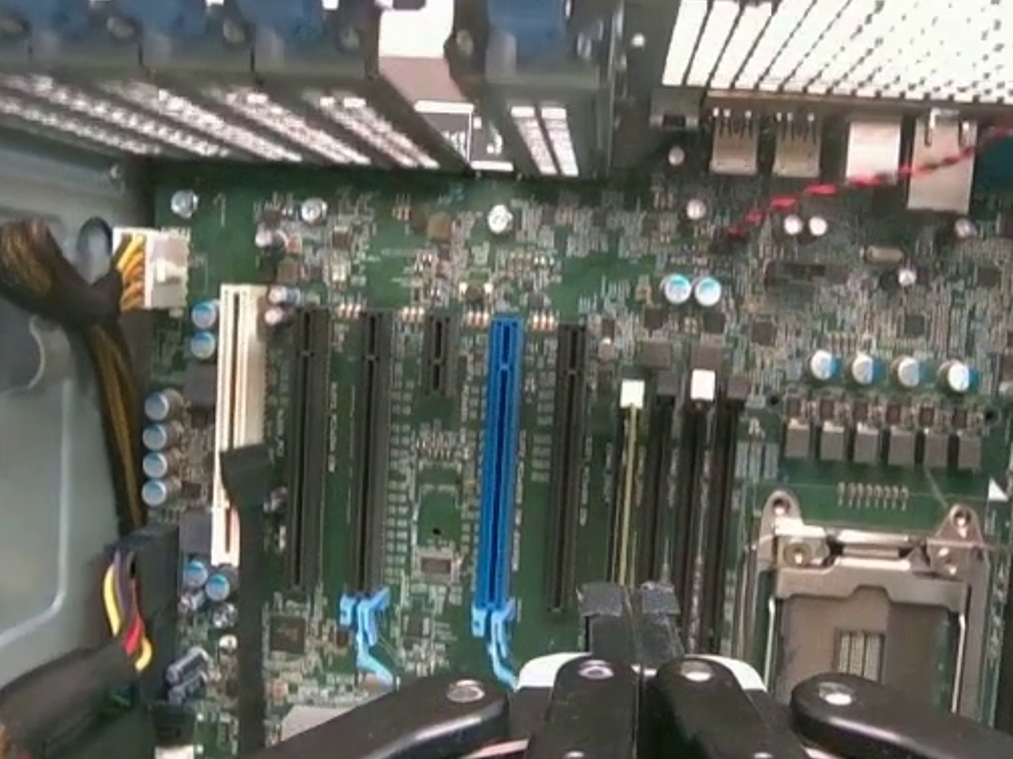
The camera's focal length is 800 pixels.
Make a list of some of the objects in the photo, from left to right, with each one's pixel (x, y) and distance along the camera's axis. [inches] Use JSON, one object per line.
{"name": "cylindrical capacitor", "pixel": [154, 492], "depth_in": 9.8}
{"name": "cylindrical capacitor", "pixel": [156, 464], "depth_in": 9.8}
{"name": "cylindrical capacitor", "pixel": [158, 435], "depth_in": 9.7}
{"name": "cylindrical capacitor", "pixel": [160, 405], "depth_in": 9.7}
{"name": "cylindrical capacitor", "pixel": [204, 315], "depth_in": 9.6}
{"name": "cylindrical capacitor", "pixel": [220, 584], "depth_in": 9.8}
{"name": "white PCI slot", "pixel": [240, 339], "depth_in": 9.3}
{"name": "black expansion slot", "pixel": [307, 419], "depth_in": 9.6}
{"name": "black memory slot", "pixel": [371, 447], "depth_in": 9.6}
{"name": "blue expansion slot", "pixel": [506, 333], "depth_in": 9.5}
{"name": "black memory slot", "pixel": [570, 395], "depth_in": 9.5}
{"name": "black expansion slot", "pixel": [659, 435], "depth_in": 9.7}
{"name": "black memory slot", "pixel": [695, 415], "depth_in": 9.7}
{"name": "black memory slot", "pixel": [724, 445], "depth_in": 9.7}
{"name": "cylindrical capacitor", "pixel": [864, 369], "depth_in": 9.3}
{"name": "cylindrical capacitor", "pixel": [909, 373], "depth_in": 9.3}
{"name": "cylindrical capacitor", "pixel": [959, 377], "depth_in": 9.3}

